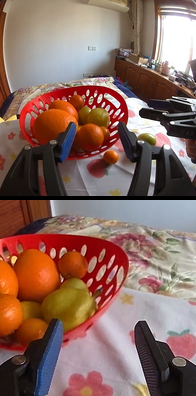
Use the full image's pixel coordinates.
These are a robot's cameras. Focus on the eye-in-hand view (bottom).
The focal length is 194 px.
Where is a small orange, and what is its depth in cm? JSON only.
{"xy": [73, 264], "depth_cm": 28.1}
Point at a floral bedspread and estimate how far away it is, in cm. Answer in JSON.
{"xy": [182, 260], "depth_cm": 88.3}
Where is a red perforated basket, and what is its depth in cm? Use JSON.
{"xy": [103, 260], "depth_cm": 28.5}
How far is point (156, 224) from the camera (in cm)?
190.1
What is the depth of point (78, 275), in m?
0.285
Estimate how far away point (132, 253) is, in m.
0.951
